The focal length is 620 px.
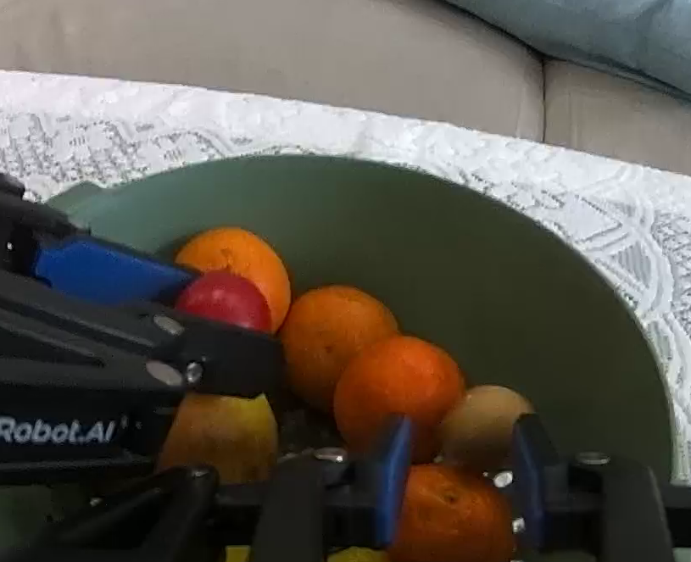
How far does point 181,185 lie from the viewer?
0.737 ft

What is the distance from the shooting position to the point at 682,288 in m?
0.319

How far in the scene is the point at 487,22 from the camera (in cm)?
66.2

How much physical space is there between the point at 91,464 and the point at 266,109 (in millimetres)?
400

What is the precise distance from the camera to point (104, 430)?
3.76 inches

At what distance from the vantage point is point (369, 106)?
19.86 inches

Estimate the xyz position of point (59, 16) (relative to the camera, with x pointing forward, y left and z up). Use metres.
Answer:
(0.648, 0.348, 0.301)

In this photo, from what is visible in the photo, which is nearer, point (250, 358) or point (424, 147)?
point (250, 358)

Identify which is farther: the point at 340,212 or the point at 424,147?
the point at 424,147

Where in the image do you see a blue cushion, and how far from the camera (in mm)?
[607,4], 535 mm

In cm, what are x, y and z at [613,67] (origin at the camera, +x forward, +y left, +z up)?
(57.8, -26.5, 21.9)

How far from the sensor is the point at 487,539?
0.527 feet

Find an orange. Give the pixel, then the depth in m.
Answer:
(450, 525), 0.162 m

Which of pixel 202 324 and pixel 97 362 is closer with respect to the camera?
pixel 97 362

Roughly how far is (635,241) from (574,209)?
44mm

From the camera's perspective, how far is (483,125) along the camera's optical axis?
0.513 metres

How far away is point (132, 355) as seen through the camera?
0.106 m

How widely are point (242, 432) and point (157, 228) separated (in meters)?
0.085

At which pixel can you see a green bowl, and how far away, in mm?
[387,207], 235 mm

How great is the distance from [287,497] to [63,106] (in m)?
0.470

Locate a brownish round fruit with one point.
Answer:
[487, 416]
